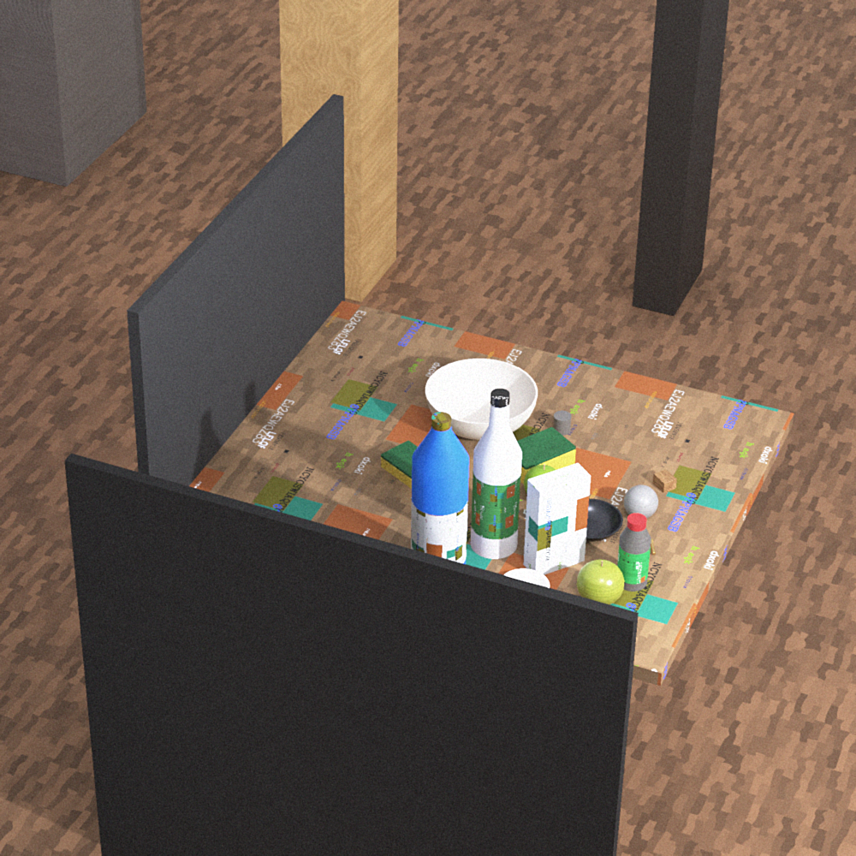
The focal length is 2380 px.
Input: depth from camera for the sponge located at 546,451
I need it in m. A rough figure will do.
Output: 4.0 meters.
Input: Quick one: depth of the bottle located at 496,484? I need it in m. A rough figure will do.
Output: 3.7 meters.
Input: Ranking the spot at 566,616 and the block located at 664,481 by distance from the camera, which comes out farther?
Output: The block located at 664,481.
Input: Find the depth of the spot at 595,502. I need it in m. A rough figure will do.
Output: 3.9 meters.
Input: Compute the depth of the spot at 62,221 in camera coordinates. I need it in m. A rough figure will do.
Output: 6.2 meters.
